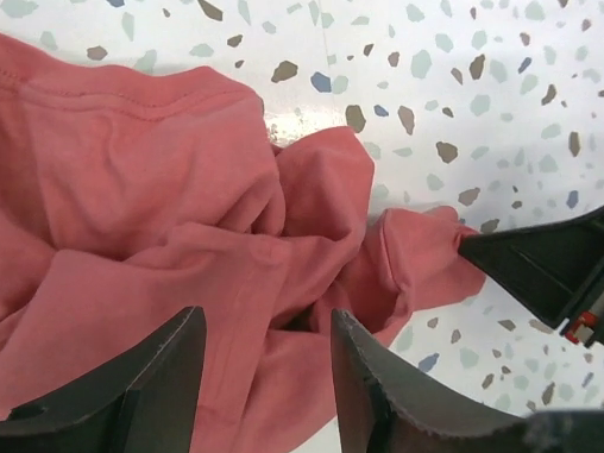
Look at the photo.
Report the depth value at the surface at (80, 238).
[1] 22.3 cm
[2] 6.9 cm
[3] 3.9 cm
[4] 12.4 cm
=> [1] 22.3 cm
32 cm — is the surface at (73, 304) closer than that to the camera?
[1] No
[2] Yes
=> [2] Yes
need distance the surface at (293, 441) to the surface at (80, 238)
[1] 15.2 cm
[2] 28.4 cm
=> [1] 15.2 cm
which is nearer, the surface at (48, 48) or the surface at (427, 6)
[1] the surface at (48, 48)
[2] the surface at (427, 6)
=> [1] the surface at (48, 48)
Quick one: how much further out is the surface at (379, 57) than the surface at (293, 441)?
[1] 7.7 cm
[2] 3.9 cm
=> [1] 7.7 cm
How far does the surface at (546, 321) lie from the point of view of this shot?
[1] 14.6 cm
[2] 27.0 cm
=> [2] 27.0 cm
Distance between the surface at (73, 304) and the surface at (379, 57) please
[1] 49.7 cm
[2] 24.7 cm
=> [2] 24.7 cm
